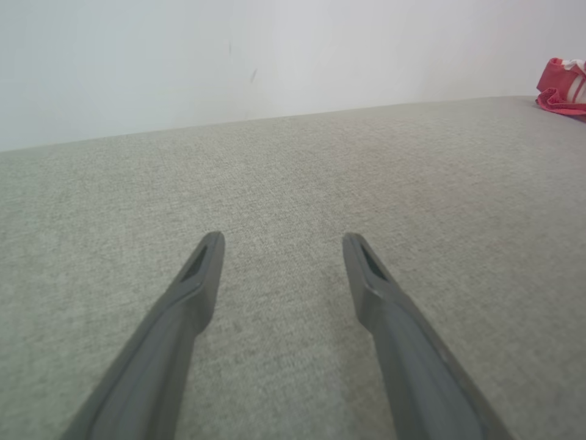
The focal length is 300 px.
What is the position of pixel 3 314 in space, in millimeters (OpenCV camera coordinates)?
(-99, 32, 89)

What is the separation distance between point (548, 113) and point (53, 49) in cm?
57.1

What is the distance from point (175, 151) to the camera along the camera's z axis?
19.6 cm

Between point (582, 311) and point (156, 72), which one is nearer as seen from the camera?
point (582, 311)

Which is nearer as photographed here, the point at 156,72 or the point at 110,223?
the point at 110,223

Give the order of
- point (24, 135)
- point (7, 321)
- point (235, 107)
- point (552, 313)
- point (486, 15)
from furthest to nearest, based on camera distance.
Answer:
1. point (486, 15)
2. point (235, 107)
3. point (24, 135)
4. point (552, 313)
5. point (7, 321)

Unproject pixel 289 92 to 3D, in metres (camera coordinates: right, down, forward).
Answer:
(-0.007, -0.204, 0.481)

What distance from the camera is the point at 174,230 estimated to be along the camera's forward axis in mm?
129

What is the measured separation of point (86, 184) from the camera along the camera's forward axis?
6.09 inches

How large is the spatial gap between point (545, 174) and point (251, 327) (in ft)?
0.744

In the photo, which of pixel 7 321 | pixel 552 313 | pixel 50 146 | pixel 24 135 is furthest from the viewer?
pixel 24 135

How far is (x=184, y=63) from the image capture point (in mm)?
387

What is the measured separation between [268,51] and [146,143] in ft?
0.991

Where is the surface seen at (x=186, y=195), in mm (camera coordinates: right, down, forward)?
(-56, -13, 152)

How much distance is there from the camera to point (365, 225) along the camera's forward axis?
143 millimetres

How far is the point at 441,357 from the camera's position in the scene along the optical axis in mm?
64

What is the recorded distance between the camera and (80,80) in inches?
13.41

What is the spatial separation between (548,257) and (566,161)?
5.62 inches

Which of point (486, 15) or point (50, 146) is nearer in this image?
point (50, 146)

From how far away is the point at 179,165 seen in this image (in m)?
0.179

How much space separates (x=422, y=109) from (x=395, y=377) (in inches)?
12.17

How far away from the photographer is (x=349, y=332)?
0.099 meters

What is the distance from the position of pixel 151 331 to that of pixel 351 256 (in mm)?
64
